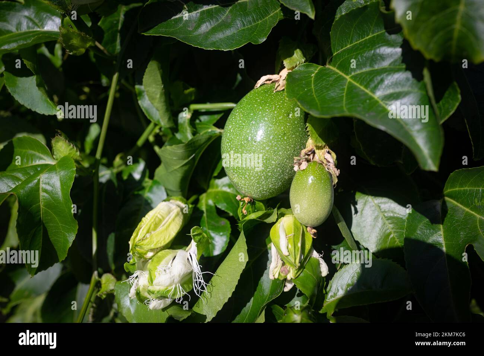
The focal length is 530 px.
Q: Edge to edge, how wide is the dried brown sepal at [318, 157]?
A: 2.2 cm.
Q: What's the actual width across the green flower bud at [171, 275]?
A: 2.9 cm.
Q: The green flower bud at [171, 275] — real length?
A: 5.0 cm.
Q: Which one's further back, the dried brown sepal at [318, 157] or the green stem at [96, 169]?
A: The green stem.
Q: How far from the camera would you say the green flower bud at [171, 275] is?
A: 27.8 cm.
